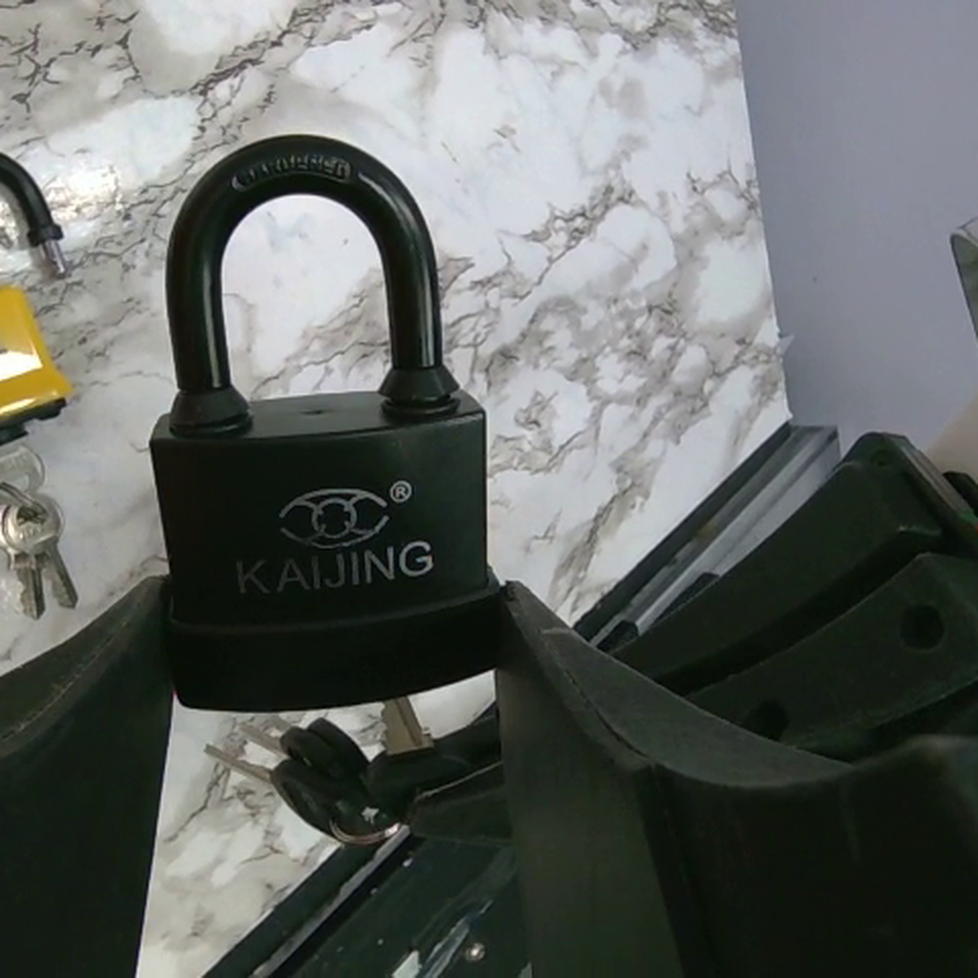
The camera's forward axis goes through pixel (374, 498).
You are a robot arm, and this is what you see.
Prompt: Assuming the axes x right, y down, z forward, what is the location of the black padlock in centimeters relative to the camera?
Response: (-0.7, 0.2, 12.1)

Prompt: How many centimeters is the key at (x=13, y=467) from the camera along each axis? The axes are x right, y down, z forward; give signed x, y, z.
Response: (-10.6, -0.9, 23.3)

